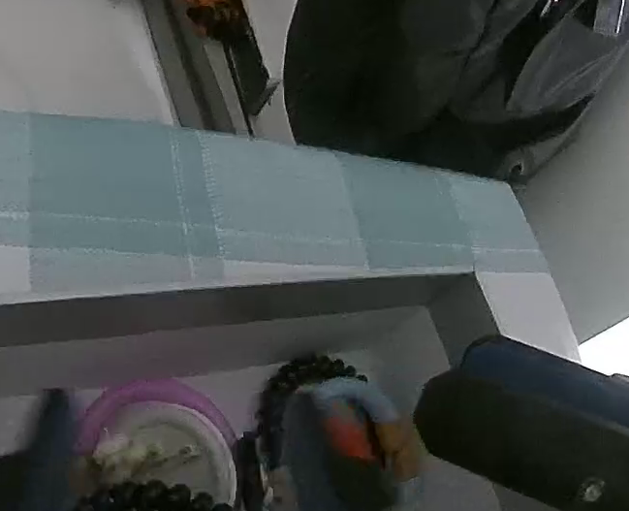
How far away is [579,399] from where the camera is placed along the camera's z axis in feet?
0.47

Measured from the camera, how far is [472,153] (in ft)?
1.34

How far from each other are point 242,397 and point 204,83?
0.76 meters

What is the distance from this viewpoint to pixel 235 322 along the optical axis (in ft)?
0.51

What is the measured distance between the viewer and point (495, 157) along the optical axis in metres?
0.40

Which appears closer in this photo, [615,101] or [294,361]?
[294,361]

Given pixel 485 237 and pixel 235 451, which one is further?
pixel 485 237

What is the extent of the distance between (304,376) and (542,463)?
0.373 ft

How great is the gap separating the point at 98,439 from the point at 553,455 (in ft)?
0.37

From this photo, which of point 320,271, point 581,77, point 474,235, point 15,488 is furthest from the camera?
point 581,77

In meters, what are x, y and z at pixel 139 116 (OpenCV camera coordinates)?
(-0.242, -0.197, 0.799)

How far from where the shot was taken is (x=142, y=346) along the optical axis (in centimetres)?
14.7

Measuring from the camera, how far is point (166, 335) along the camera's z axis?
0.483ft

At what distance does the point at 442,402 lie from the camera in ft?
0.36

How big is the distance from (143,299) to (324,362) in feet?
0.32

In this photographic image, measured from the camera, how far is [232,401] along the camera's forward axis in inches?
7.27

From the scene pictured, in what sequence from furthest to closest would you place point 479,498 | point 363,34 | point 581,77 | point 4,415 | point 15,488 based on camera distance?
point 363,34, point 581,77, point 479,498, point 4,415, point 15,488

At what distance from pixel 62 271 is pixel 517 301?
0.748 feet

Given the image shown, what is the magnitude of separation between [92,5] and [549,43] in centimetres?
77.7

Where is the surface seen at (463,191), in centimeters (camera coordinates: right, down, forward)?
(8.5, -3.5, 33.0)

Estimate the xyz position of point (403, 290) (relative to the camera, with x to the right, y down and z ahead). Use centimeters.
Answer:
(2.8, 1.0, 18.2)

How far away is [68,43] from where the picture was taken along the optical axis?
0.80 metres

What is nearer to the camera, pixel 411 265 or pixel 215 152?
pixel 215 152
